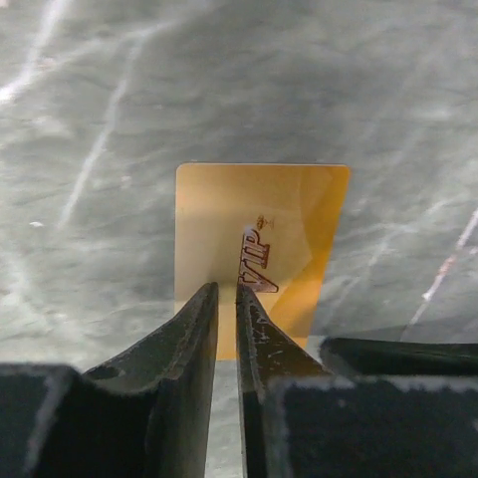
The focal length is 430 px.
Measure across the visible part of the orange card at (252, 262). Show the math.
Actual size ≈ 5.4 cm
Edges: (175, 261), (327, 263)
Size in the image = sqrt((327 - 175)^2 + (263 - 261)^2) = 152 px
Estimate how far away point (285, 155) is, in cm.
12.8
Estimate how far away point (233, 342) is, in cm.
17.0
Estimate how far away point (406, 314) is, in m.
0.18
